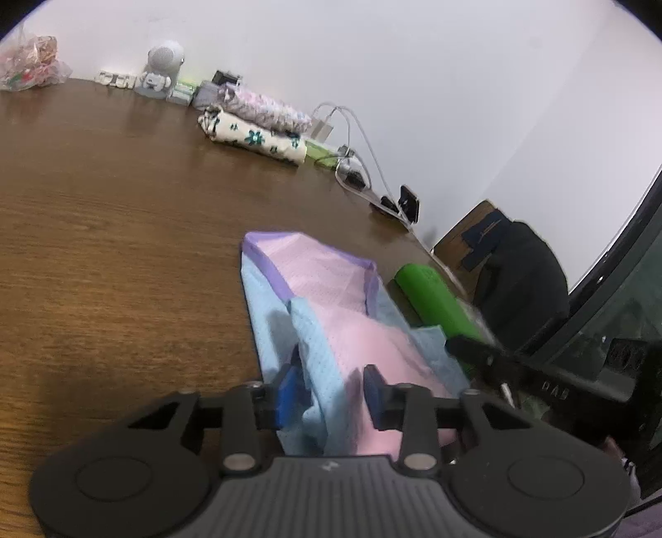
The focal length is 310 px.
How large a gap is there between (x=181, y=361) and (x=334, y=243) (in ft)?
0.828

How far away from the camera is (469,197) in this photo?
3.941 feet

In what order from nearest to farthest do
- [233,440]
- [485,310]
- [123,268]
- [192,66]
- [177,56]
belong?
1. [233,440]
2. [123,268]
3. [177,56]
4. [192,66]
5. [485,310]

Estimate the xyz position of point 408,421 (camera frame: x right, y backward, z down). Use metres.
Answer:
(0.021, -0.077, 0.033)

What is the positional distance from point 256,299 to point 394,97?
0.827 m

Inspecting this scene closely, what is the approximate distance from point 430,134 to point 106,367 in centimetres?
106.2

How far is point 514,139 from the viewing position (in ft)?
3.338

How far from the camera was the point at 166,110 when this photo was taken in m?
0.427

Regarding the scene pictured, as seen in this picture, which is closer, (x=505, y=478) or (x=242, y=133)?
(x=505, y=478)

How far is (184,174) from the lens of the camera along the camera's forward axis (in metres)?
0.297

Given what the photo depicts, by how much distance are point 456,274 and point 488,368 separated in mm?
800

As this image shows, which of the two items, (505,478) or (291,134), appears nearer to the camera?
(505,478)

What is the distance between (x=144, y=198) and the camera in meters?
0.227

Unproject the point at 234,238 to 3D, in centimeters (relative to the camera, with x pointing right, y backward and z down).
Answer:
(-8.7, -26.3, -5.4)

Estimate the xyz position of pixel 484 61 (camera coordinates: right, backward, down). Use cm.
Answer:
(51.3, -70.0, -80.0)

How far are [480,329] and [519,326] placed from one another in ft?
1.469

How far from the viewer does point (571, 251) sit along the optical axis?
93.0 cm

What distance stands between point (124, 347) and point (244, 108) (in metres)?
0.411

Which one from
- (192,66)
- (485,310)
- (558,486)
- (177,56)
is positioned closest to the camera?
(558,486)

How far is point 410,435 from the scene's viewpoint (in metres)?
0.069

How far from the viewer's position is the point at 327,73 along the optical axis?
0.631 meters

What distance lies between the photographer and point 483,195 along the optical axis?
121.2cm

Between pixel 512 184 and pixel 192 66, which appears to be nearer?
pixel 192 66
